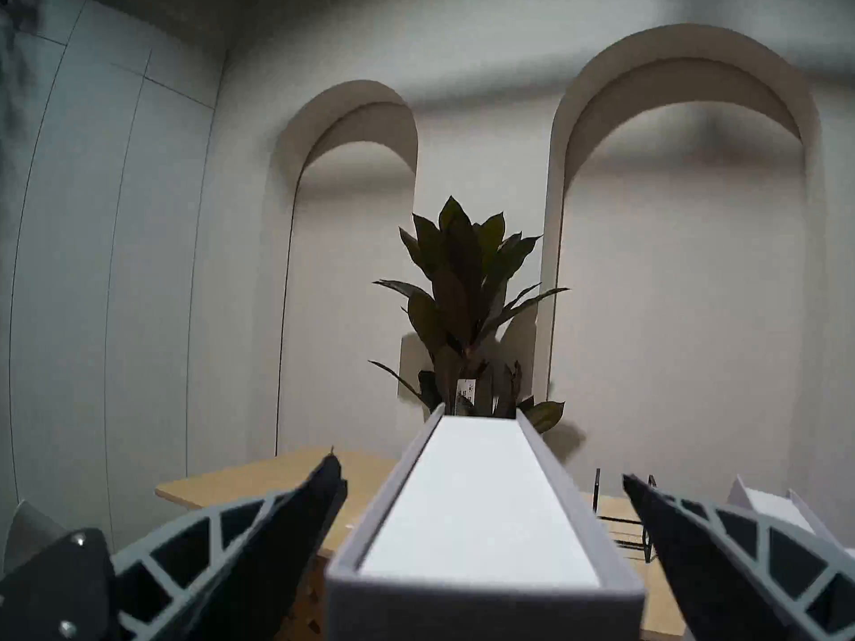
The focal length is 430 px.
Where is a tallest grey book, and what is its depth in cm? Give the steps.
Position in the image: (483, 634)
Edges: (326, 609), (643, 609)
Apparent span = 643 − 326 = 317 px
True span ≈ 5.0 cm
Distance = focal length × true span / apparent span = 430 × 5.0 / 317 = 6.8 cm
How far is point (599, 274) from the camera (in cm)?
147.4
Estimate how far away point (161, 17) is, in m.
1.50
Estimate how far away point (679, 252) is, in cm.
137.3
